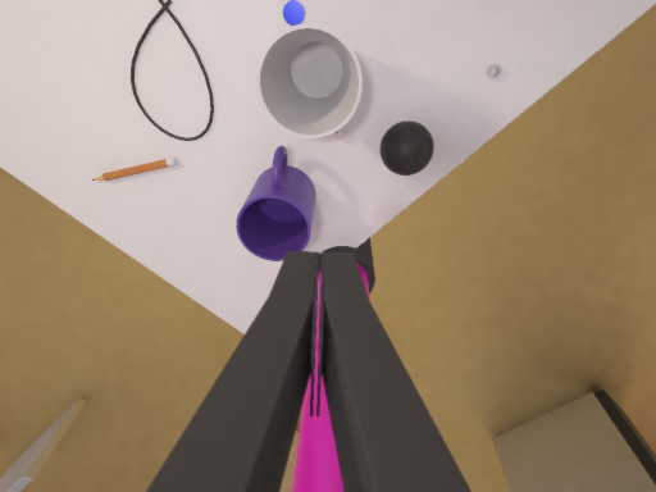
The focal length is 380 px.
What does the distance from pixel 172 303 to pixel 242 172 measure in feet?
3.90

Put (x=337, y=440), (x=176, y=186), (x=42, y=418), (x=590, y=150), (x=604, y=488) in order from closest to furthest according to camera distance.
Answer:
(x=337, y=440) → (x=176, y=186) → (x=590, y=150) → (x=604, y=488) → (x=42, y=418)

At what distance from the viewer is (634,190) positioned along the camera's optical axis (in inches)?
46.79

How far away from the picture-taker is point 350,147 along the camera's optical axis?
0.44 meters

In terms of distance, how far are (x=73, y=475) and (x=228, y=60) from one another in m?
2.70

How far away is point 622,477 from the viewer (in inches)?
55.31

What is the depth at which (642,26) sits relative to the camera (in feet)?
3.17

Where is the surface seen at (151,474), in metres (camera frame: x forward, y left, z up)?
(2.134, 0.999, -1.297)

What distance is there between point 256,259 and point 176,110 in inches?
8.32

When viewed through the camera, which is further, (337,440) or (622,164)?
(622,164)

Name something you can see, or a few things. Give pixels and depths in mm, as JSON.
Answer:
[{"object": "ball", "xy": [406, 147], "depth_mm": 383}, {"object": "pencil", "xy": [137, 169], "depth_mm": 454}, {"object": "mug", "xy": [277, 217], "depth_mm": 486}, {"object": "nut", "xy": [497, 72], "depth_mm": 393}, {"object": "cup", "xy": [309, 81], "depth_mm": 403}, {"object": "coin", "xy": [294, 13], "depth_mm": 373}]

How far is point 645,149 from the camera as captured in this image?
1.12m

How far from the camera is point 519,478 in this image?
5.425 feet

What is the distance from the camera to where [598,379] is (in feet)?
5.34

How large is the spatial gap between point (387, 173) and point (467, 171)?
818 millimetres

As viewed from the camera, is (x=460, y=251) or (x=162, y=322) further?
(x=162, y=322)

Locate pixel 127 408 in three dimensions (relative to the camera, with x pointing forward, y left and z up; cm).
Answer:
(183.4, 97.7, -79.0)

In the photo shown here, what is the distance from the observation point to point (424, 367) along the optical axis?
5.322 ft
